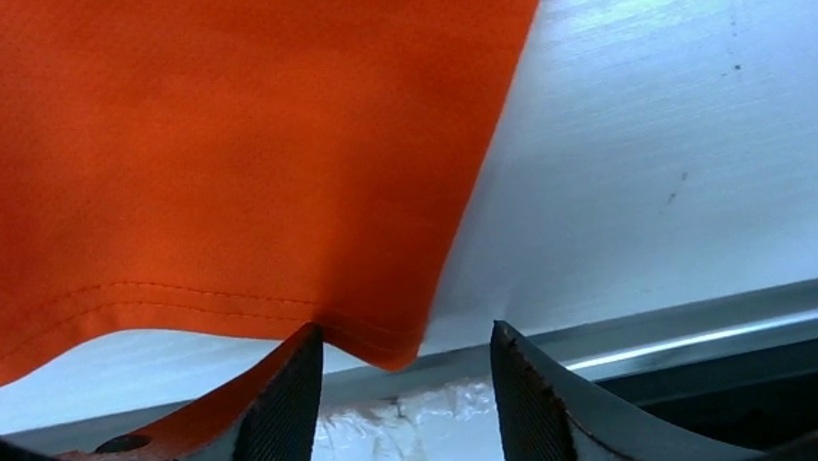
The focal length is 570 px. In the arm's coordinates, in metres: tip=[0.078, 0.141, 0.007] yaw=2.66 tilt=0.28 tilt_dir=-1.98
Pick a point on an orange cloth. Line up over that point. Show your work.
Orange cloth: at (220, 110)
Going straight down, the gripper lands at: (408, 326)
Gap right in the image: about -0.038 m
Gap up in the image: about 0.058 m
Image right, in the arm's axes = (cos(yaw), sin(yaw)) = (cos(2.66), sin(2.66)) = (-0.886, 0.463)
Image up, in the arm's axes = (-sin(yaw), cos(yaw)) = (-0.463, -0.886)
Move = gap right * image right + gap up * image up = -0.038 * (-0.886, 0.463) + 0.058 * (-0.463, -0.886) = (0.007, -0.069) m
Target = tip + move = (0.078, 0.141) + (0.007, -0.069) = (0.085, 0.072) m
Length of the move = sqrt(0.007^2 + (-0.069)^2) = 0.069 m
Already lined up (within 0.02 m)? 0.069 >= 0.02, so no
